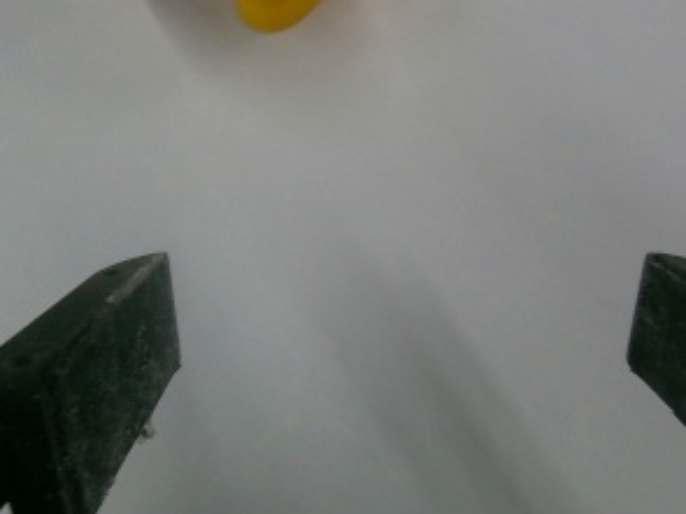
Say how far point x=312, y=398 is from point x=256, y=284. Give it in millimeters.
39 mm.
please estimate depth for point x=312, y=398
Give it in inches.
5.9 in.
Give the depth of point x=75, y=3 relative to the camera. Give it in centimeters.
20.2 cm.
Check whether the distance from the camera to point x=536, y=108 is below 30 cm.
Yep.
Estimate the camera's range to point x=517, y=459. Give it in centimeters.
14.1 cm.
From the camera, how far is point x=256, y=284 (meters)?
0.161 m.
